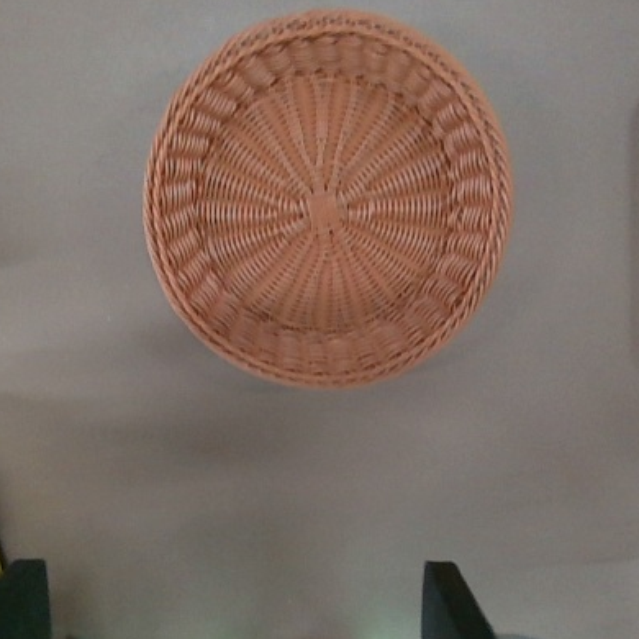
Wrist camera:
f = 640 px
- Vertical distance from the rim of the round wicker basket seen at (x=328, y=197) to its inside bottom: 4 cm
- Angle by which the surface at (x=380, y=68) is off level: 59°
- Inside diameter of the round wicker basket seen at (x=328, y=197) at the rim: 27 cm
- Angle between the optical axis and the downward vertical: 14°
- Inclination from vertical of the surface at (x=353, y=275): 90°
